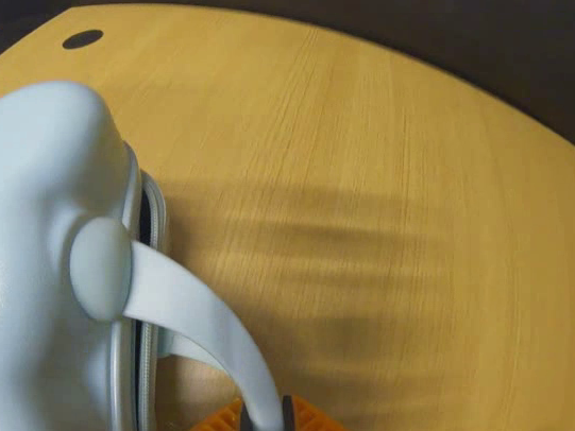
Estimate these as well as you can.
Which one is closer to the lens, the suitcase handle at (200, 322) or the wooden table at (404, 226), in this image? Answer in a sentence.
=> Looking at the suitcase handle at (200, 322) and the wooden table at (404, 226), what sits nearer the lens is the suitcase handle.
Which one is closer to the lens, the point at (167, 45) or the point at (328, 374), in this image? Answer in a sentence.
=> Looking at the point at (167, 45) and the point at (328, 374), what sits nearer the lens is the point at (328, 374).
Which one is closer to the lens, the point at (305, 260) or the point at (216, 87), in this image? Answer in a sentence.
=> Looking at the point at (305, 260) and the point at (216, 87), what sits nearer the lens is the point at (305, 260).
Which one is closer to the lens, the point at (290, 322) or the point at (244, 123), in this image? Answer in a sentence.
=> Looking at the point at (290, 322) and the point at (244, 123), what sits nearer the lens is the point at (290, 322).
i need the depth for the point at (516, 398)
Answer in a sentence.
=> From where the picture was taken, the point at (516, 398) is about 22.8 cm away.
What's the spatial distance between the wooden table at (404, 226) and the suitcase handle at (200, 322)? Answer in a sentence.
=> The straight-line distance between the wooden table at (404, 226) and the suitcase handle at (200, 322) is 21.9 cm.
